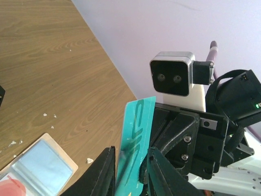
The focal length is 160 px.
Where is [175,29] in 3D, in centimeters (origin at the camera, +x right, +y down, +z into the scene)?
(15.3, -23.3, 52.9)

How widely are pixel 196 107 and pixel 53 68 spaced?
361 millimetres

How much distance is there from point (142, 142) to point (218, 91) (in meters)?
0.169

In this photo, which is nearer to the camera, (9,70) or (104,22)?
(9,70)

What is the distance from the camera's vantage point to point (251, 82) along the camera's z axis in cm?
20.0

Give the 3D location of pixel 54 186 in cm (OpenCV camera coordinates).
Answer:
(-14.5, 16.7, 30.5)

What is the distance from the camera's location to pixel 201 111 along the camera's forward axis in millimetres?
180

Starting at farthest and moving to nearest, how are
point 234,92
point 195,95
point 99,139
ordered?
point 99,139 > point 234,92 > point 195,95

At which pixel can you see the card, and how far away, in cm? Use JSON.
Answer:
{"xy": [136, 135], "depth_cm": 10.6}

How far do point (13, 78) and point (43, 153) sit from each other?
163 mm

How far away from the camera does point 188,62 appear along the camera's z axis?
15.1 centimetres

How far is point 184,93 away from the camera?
0.568 ft

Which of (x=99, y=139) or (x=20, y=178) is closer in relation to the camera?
(x=20, y=178)

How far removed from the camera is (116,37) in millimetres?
615

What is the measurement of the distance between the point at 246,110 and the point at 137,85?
1.615ft

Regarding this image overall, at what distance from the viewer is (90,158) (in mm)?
390

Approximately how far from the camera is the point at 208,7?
471 millimetres

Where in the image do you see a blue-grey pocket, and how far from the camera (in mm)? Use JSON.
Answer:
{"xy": [41, 163], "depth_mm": 298}

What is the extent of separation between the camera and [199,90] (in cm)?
17.2
